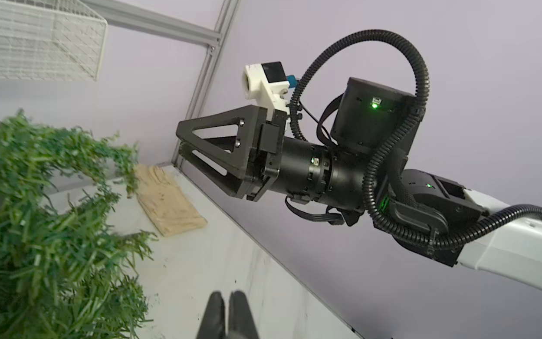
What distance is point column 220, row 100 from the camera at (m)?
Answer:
0.843
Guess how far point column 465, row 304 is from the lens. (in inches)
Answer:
26.2
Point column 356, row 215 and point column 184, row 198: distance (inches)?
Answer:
22.1
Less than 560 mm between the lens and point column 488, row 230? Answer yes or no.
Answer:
yes
